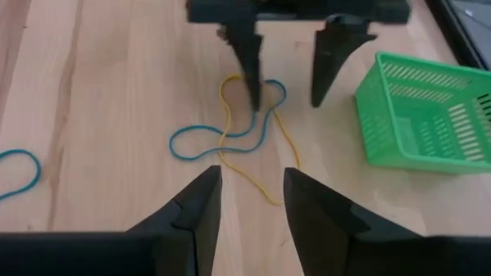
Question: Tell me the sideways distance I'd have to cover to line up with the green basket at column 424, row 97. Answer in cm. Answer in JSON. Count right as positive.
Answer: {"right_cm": 22.0}

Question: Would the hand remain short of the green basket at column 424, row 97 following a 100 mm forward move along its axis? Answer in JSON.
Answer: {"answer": true}

